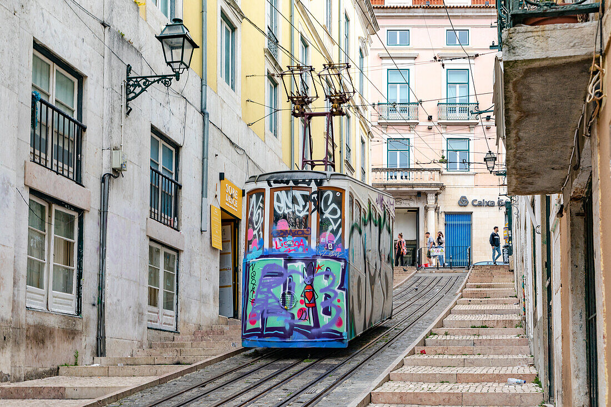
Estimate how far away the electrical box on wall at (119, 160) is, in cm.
1400.8
